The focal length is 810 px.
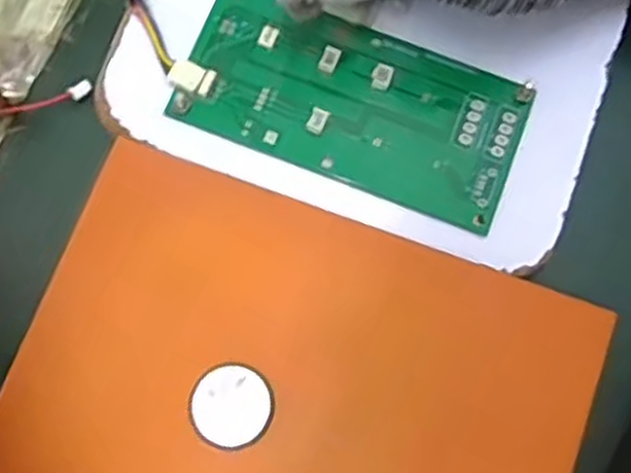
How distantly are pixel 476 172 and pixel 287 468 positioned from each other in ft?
0.437

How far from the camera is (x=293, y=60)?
0.323m

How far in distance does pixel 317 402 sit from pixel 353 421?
15 mm

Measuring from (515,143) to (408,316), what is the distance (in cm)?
8.3

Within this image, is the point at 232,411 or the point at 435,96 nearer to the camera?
the point at 232,411

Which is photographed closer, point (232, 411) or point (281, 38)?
point (232, 411)

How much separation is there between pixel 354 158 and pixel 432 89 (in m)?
0.043

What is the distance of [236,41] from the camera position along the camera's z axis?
0.325 m

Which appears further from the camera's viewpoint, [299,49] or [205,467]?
[299,49]

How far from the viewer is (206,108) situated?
1.047ft

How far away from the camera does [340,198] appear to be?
312 mm

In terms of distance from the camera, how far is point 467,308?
0.979 feet

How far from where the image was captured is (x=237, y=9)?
32.7cm

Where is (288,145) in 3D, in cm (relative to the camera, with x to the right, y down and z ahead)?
(-1.1, -3.6, 31.7)

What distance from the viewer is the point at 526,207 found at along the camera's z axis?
32.8 centimetres

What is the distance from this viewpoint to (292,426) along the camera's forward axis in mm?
291

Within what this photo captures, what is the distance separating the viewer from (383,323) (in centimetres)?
29.9

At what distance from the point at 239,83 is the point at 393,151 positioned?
6.7 cm

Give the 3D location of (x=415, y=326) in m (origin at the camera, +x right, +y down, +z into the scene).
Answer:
(0.037, 0.033, 0.298)

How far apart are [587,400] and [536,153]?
0.340 ft

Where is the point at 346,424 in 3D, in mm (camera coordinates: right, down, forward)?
(11, 68, 293)
